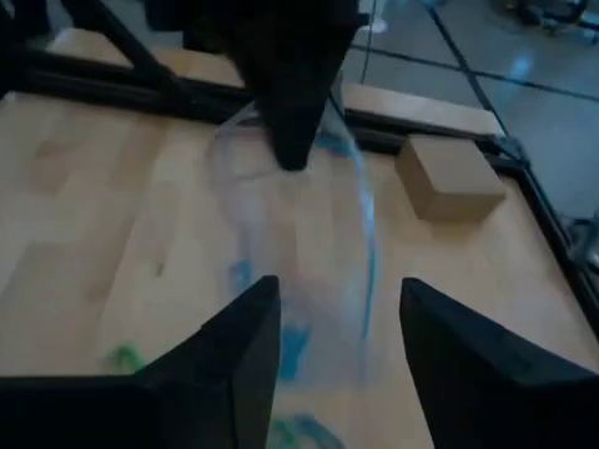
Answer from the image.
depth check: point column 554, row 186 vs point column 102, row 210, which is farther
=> Point column 554, row 186.
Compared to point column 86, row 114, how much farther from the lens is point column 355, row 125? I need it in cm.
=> Approx. 9.6 centimetres.
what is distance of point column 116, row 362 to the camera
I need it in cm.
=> Approx. 32.6 centimetres.
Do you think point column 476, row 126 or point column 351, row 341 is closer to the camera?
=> Point column 351, row 341.
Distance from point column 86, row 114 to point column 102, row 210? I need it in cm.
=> Approx. 17.1 centimetres.
